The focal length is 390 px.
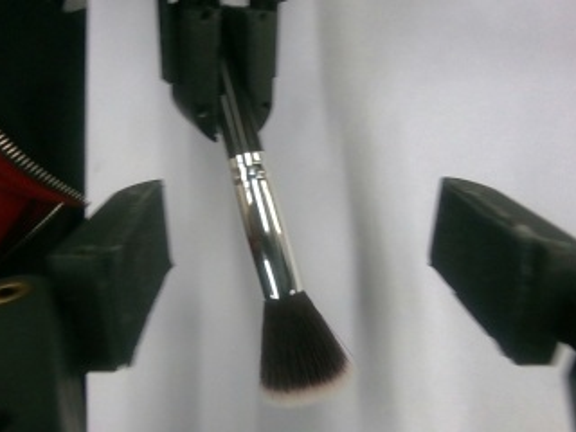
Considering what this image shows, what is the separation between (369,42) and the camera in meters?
0.188

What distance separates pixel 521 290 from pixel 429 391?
0.102 meters

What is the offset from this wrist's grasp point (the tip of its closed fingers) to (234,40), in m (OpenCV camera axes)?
(-0.021, -0.064, 0.010)

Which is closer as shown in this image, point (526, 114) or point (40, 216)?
point (526, 114)

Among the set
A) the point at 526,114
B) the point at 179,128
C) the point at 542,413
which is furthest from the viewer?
the point at 179,128

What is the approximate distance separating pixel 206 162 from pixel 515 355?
153 millimetres

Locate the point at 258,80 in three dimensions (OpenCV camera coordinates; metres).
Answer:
(-0.009, -0.042, 0.121)

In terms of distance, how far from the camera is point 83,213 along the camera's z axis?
0.688ft

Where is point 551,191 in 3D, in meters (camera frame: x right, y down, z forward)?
(0.107, -0.010, 0.162)

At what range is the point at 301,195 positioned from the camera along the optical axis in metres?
0.181

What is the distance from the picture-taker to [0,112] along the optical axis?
0.190 m

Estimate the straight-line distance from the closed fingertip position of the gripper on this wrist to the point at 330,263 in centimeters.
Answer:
6.3

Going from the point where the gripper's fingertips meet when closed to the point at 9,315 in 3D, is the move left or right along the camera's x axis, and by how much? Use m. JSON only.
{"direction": "left", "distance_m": 0.050}

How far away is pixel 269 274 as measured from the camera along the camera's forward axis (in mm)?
116

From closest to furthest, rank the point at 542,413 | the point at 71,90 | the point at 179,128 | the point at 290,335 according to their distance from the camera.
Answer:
the point at 290,335
the point at 542,413
the point at 179,128
the point at 71,90

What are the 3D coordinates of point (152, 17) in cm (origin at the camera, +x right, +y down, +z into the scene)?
(-7.6, -11.1, 21.5)

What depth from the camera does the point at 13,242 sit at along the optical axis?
205 mm

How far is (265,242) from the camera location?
11.6 cm

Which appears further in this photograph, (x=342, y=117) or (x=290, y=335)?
(x=342, y=117)

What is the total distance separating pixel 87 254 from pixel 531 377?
6.39 inches

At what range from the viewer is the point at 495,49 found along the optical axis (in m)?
0.177

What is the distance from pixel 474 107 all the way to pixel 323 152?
2.69 inches

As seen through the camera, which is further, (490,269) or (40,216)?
(40,216)

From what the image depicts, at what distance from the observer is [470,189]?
0.304 feet

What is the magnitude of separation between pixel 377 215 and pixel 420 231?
0.019 m

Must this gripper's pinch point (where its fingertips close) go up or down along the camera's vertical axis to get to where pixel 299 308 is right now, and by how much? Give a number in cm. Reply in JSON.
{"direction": "down", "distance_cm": 1.8}

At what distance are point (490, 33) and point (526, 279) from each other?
0.493 feet
